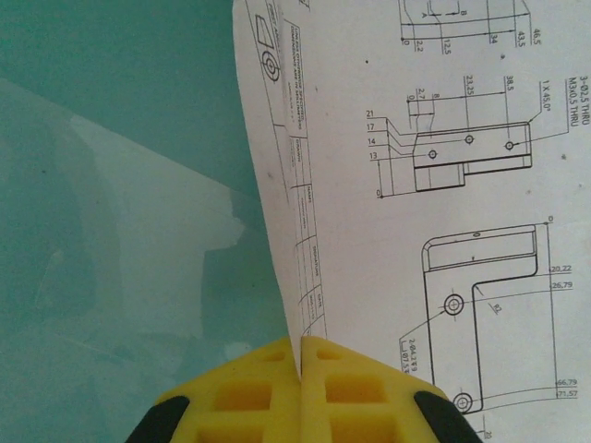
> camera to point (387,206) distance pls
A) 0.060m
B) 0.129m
B)
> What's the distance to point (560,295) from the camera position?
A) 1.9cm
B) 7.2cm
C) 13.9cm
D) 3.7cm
C)
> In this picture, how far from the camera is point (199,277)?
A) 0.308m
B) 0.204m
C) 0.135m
C)
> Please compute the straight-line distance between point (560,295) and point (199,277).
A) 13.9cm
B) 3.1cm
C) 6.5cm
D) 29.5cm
A)
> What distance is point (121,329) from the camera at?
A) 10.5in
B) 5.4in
B)
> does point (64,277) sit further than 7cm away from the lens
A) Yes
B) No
A)
